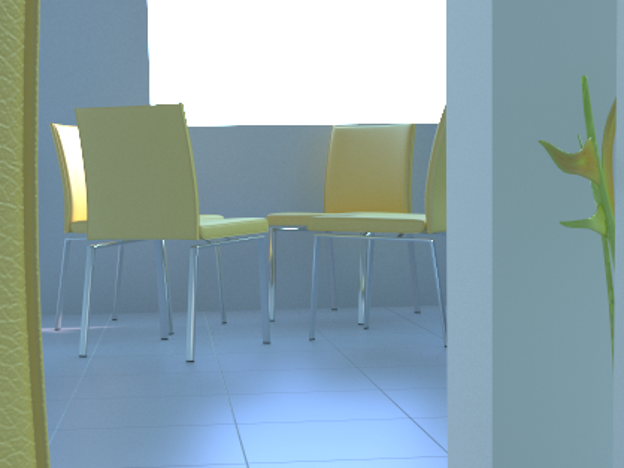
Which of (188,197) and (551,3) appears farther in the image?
(188,197)

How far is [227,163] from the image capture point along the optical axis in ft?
16.8

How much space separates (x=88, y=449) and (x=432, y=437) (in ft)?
2.07

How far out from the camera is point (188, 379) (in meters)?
3.25

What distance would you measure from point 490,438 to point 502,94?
0.20m

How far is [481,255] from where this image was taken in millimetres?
805

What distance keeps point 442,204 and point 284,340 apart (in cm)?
65

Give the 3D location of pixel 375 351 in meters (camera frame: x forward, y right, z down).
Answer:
(3.77, 0.18, 0.34)

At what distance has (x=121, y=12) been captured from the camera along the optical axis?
5050mm

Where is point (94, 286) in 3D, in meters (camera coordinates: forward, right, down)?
(5.07, -0.83, 0.20)

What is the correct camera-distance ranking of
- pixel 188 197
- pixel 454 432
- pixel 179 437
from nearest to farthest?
pixel 454 432 → pixel 179 437 → pixel 188 197

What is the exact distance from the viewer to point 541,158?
779mm

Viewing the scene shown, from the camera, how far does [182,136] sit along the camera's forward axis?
3.58 metres

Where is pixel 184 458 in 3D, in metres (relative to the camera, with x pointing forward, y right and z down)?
(2.28, -0.22, 0.39)

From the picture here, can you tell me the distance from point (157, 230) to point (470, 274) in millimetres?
2856

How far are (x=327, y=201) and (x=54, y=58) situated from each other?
1159 millimetres

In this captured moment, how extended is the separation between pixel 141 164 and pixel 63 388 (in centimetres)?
76

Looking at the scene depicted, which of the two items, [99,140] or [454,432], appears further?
[99,140]

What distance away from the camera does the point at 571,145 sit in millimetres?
781

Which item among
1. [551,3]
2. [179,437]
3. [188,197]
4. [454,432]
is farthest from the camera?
[188,197]

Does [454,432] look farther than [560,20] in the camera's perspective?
Yes

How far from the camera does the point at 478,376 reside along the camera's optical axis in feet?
2.68

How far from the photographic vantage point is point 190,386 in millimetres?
3130
